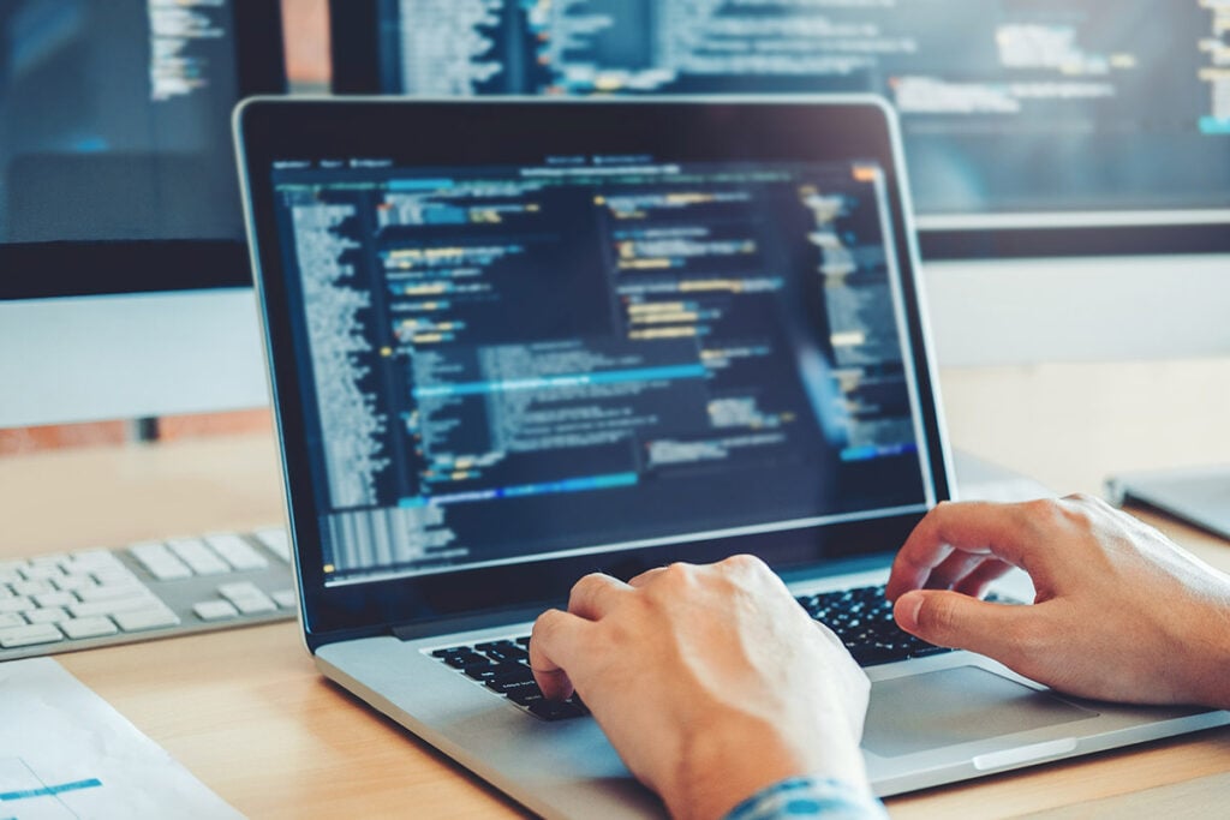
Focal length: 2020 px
| breadth of the laptop lid | 31.3 centimetres |
| nearer item, the laptop lid vs the laptop trackpad | the laptop trackpad |
